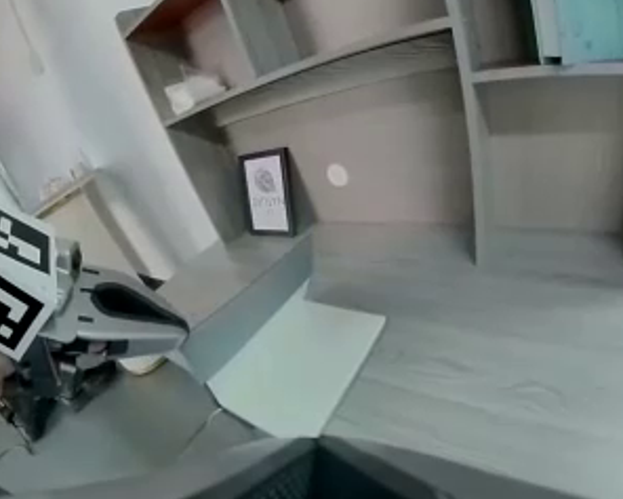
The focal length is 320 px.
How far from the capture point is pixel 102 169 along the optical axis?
1307 mm

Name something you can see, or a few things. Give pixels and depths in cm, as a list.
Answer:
- page (299, 361): 41.0 cm
- cover (245, 302): 34.1 cm

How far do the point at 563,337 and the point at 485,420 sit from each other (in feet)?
0.483

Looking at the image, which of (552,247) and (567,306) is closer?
(567,306)

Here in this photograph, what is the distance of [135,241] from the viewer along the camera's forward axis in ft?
5.115

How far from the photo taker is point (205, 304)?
62.5 centimetres

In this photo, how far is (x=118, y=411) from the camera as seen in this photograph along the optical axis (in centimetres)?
104.7

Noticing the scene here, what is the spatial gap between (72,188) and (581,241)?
1.308 meters

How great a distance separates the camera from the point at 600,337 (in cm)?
28.3

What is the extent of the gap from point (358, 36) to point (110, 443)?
4.598 feet

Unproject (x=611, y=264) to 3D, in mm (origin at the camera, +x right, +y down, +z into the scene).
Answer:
(441, 11, 362)

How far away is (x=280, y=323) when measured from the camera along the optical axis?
1.614ft

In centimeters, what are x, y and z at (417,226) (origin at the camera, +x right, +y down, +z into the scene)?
(21.1, -4.8, 61.3)

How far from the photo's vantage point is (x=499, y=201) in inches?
19.89

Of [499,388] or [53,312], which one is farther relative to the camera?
[499,388]

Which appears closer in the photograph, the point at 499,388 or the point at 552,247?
the point at 499,388

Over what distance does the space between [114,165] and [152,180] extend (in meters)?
0.279

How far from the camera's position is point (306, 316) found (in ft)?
1.594
